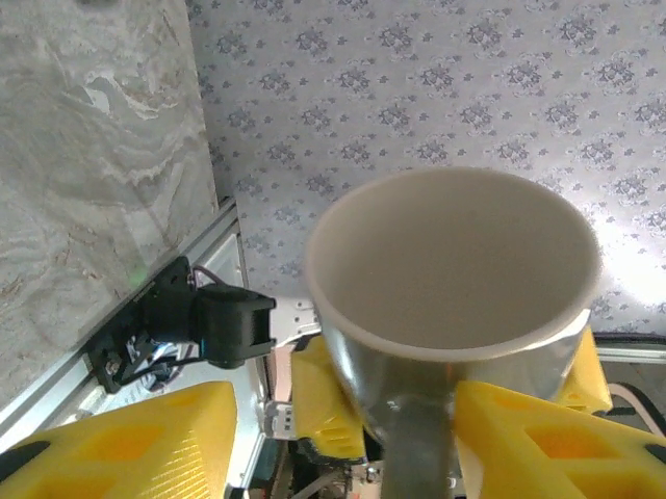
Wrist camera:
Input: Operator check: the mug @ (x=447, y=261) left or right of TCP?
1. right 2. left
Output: 1
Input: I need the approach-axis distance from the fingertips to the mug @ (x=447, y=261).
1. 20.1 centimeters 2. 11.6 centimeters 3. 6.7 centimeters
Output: 3
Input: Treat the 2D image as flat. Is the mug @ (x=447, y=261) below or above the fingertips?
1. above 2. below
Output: 1
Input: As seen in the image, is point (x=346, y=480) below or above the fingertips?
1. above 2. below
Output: 2
